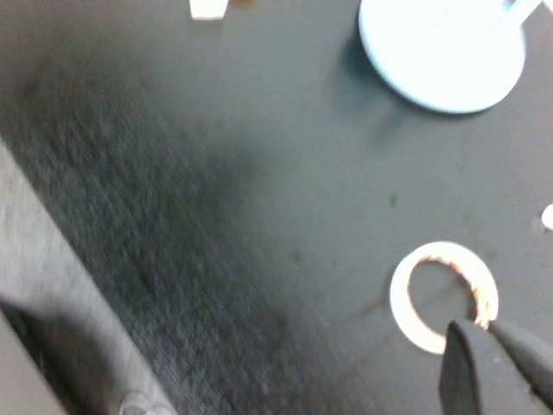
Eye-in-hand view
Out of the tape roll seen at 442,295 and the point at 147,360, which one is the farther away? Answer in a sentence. It's the tape roll seen at 442,295.
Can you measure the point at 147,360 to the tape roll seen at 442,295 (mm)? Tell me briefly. 272mm or so.
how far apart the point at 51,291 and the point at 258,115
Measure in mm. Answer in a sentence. That's roughly 735mm.
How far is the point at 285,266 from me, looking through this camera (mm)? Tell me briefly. About 467mm from the camera.
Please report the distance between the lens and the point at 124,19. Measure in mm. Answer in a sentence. It's about 514mm away.
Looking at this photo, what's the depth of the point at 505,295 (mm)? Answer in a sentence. It's roughly 505mm from the lens.
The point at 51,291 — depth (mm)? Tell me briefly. Depth: 1054mm.
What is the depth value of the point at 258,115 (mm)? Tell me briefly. Around 512mm.
